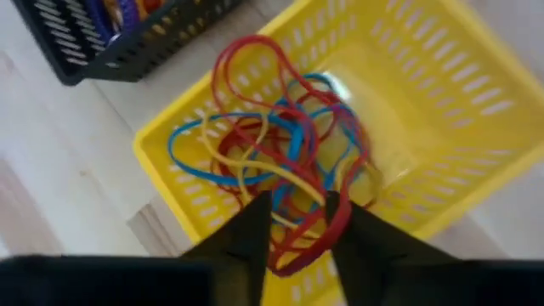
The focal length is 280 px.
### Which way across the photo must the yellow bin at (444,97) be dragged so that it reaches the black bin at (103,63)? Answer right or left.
left

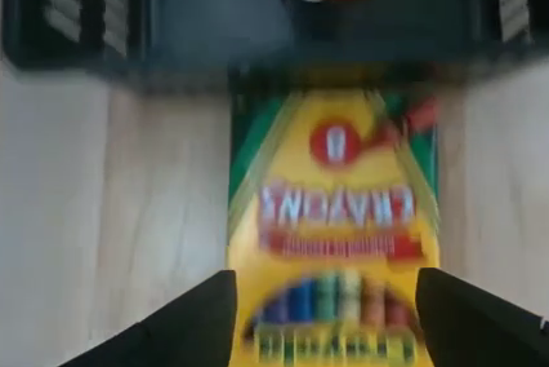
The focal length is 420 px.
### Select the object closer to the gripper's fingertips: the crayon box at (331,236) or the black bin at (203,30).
crayon box

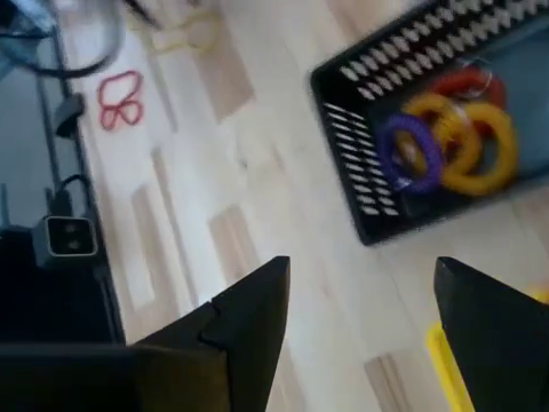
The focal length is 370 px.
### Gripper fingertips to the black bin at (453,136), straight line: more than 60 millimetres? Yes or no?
yes

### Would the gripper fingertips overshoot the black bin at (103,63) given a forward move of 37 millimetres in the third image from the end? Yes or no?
no

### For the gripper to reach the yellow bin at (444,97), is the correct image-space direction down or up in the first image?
up

